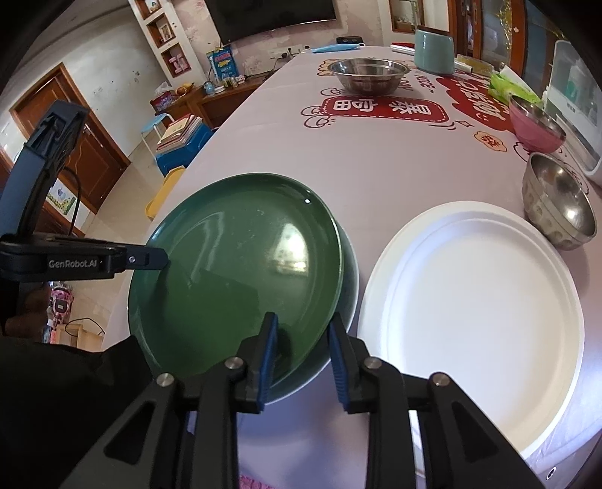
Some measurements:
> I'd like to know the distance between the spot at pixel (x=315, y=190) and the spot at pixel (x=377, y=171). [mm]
71 mm.
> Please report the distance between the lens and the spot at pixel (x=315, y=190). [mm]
227 mm.
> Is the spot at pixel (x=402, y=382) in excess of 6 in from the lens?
No.
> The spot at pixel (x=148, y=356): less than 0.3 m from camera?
Yes.
